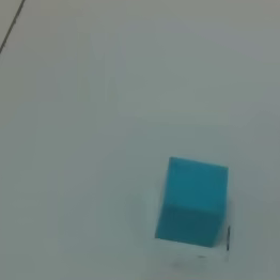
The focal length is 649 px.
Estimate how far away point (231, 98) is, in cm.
54.2
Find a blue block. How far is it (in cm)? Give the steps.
Position in the image: (192, 203)
Edge pixels: (187, 243), (202, 163)
Size in pixels = sqrt((202 - 187)^2 + (243 - 163)^2) = 81 px
True size ≈ 5.4 cm
Depth = focal length * true size / size in pixels = 649 * 5.4 / 81 = 43.3 cm
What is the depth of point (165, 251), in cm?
43.5
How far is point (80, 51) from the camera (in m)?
0.556
